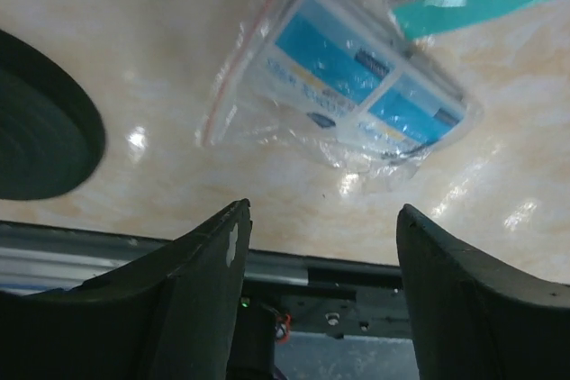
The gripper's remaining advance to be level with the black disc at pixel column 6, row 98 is 45 mm.
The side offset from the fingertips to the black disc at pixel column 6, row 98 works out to 133 mm left.
